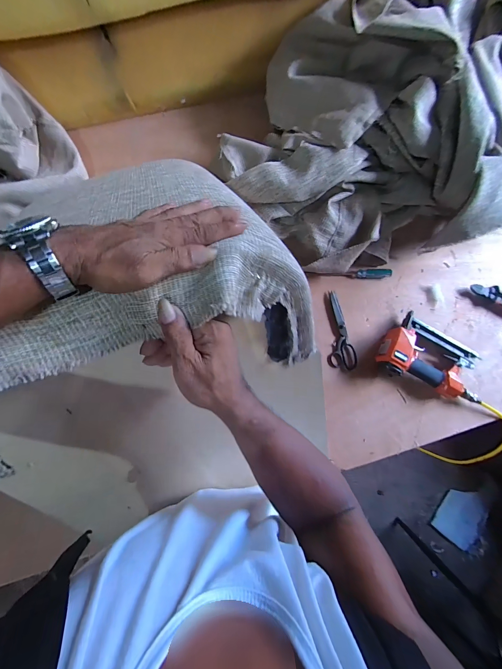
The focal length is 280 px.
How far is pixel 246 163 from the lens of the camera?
25.60 inches

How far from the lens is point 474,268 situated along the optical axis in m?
0.73

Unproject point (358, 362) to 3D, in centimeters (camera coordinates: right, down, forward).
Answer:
(25.7, 6.8, 67.5)

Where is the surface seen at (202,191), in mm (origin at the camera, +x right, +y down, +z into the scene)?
(-72, -211, 417)

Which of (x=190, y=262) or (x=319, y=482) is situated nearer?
(x=190, y=262)

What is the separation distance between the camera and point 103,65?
0.64 m

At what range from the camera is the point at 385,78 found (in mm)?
639

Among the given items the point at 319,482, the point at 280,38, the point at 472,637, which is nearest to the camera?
the point at 319,482

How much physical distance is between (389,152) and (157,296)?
0.62 m

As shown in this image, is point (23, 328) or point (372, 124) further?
point (372, 124)

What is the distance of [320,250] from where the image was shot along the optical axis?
65.7cm

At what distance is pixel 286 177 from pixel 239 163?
12.2 cm

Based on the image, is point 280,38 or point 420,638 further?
point 280,38

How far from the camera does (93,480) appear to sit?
44.1 cm

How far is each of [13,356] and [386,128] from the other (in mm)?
757

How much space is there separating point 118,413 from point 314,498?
0.909ft

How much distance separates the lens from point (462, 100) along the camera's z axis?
0.56 metres

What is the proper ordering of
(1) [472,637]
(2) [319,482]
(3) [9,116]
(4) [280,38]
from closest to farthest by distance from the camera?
(2) [319,482] → (3) [9,116] → (4) [280,38] → (1) [472,637]

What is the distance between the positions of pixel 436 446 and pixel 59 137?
145.0cm

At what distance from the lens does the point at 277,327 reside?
367 mm

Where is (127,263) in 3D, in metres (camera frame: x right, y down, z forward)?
(-0.105, -0.061, 0.240)

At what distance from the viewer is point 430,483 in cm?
127.2

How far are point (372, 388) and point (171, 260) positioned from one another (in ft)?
1.91
